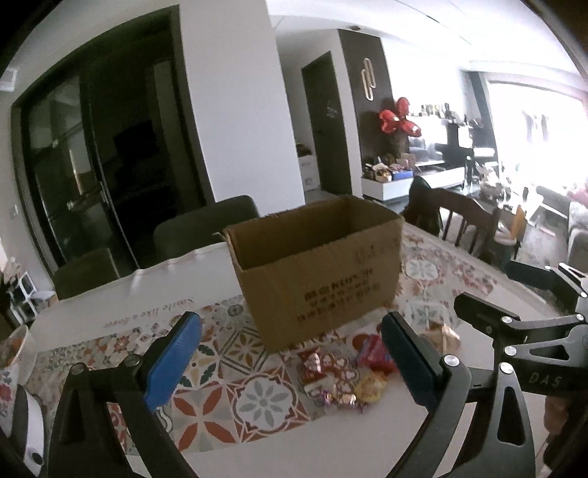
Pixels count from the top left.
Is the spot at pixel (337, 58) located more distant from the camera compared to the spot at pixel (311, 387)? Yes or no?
yes
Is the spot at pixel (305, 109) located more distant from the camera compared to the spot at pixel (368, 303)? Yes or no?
yes
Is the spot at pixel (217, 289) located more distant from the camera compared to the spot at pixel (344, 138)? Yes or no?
no
